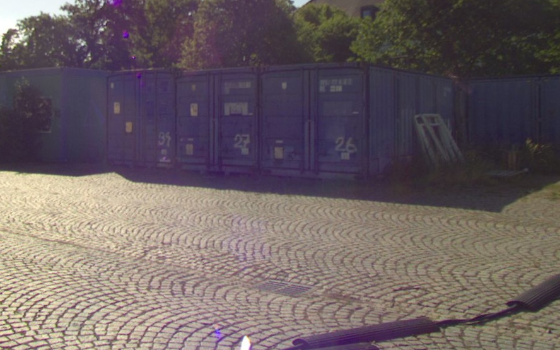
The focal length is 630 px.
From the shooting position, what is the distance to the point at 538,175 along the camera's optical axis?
1751 centimetres

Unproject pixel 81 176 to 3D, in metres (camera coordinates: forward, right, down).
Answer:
(16.56, -5.35, 0.11)

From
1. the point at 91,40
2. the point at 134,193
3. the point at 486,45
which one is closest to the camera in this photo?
the point at 134,193

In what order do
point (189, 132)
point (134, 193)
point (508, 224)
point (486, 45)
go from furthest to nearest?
point (486, 45) → point (189, 132) → point (134, 193) → point (508, 224)

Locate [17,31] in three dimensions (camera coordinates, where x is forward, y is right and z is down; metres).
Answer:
(47.10, -20.93, -11.09)

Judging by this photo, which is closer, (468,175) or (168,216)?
(168,216)

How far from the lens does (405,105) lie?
1589 centimetres

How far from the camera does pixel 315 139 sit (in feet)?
47.2

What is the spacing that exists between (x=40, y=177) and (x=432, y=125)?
34.2 ft

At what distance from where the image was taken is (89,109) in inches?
779

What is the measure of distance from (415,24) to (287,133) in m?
18.8

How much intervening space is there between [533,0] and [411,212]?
74.0 feet

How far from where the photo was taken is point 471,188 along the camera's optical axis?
559 inches

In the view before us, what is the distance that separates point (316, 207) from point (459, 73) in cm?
2467

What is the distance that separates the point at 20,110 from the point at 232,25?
26.3 metres

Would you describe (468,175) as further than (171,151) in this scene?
No

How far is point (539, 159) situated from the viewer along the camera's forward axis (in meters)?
17.9

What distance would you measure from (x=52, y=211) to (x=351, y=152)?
6.52 m

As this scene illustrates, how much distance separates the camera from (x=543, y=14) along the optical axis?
2962 centimetres

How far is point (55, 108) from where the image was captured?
61.9 ft

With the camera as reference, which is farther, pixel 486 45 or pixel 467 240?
pixel 486 45

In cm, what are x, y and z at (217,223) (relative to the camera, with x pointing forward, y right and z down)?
(969, -96, 72)

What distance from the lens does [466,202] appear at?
41.0 feet
